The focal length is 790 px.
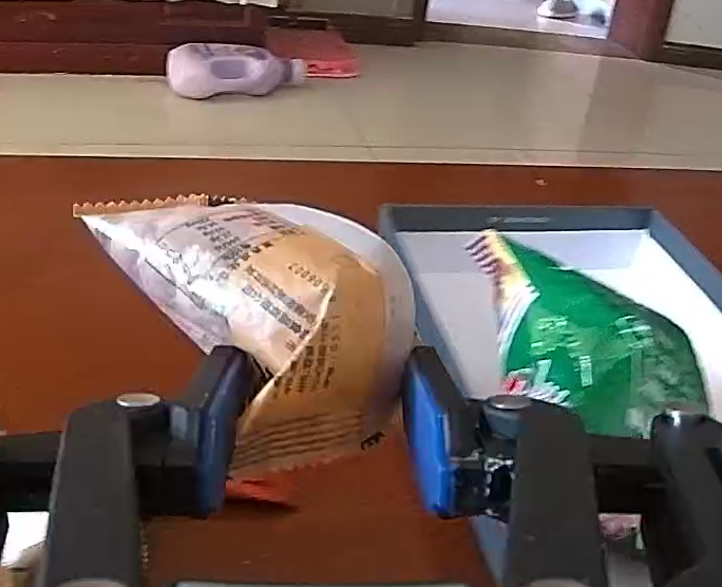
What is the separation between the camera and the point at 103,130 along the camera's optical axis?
155.1 cm

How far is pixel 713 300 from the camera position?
389 millimetres

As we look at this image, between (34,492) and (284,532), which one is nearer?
(34,492)

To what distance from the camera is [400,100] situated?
1.917 m

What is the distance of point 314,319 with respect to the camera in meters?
0.127

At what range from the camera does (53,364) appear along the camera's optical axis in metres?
0.321

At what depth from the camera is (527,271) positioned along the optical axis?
0.283 metres

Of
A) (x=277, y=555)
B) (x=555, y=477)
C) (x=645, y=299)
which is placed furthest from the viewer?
(x=645, y=299)

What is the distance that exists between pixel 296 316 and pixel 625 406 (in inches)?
5.32

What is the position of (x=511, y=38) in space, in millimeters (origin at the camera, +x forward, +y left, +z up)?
(2558, -526, 866)

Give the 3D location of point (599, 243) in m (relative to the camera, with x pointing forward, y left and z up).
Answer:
(0.441, -0.139, 0.027)

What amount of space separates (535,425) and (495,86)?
2140mm

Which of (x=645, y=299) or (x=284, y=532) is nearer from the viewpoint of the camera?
(x=284, y=532)

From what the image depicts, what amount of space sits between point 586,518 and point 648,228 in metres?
0.398

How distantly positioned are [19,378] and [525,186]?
0.364 meters

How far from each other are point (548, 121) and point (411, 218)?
1.657 meters

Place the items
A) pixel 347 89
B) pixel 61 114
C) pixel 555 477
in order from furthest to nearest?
1. pixel 347 89
2. pixel 61 114
3. pixel 555 477

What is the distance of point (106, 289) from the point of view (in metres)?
0.370

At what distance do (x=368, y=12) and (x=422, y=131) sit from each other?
675mm

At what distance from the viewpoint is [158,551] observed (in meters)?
0.255

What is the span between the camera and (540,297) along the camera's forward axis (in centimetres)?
27.2

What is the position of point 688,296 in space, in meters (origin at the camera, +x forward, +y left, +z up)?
(0.407, -0.181, -0.006)

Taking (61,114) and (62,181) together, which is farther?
(61,114)
